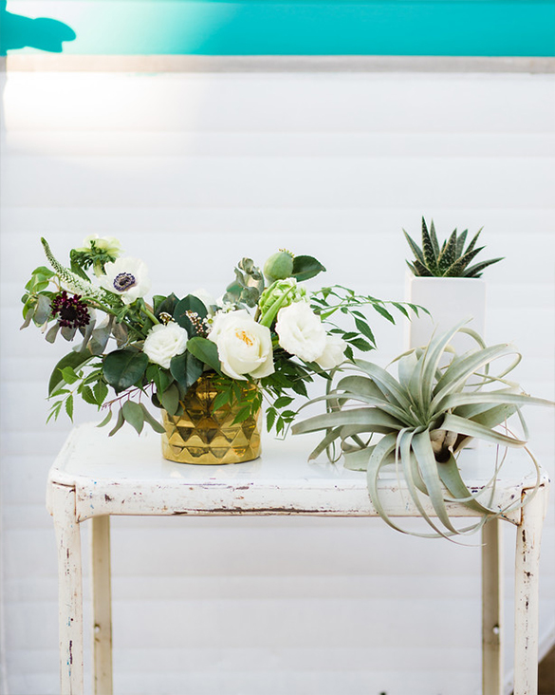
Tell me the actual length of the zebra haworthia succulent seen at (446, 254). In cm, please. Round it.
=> around 12 cm
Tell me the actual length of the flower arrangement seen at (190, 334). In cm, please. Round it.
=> around 47 cm
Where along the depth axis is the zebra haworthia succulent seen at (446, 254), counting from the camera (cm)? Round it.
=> around 135 cm
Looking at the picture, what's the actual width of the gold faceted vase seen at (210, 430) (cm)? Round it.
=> around 12 cm
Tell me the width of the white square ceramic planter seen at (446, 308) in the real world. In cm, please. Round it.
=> around 10 cm
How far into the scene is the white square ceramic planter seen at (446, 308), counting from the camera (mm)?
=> around 1341 mm
